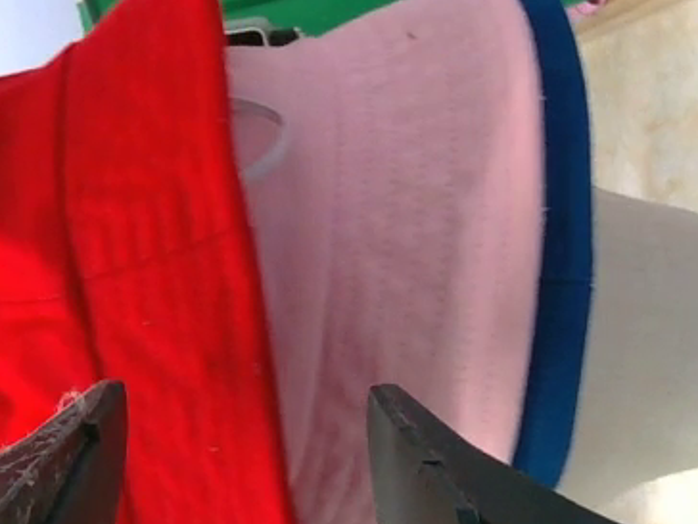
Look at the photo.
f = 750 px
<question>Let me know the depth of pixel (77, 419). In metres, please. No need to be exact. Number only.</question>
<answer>0.12</answer>
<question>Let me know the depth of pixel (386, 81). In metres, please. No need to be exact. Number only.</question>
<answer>0.20</answer>
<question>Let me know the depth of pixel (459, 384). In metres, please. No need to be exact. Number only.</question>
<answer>0.18</answer>
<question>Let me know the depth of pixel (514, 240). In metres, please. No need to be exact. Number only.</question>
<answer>0.18</answer>
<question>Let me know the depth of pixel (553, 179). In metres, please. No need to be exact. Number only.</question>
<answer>0.18</answer>
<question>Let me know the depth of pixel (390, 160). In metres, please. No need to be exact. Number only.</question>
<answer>0.19</answer>
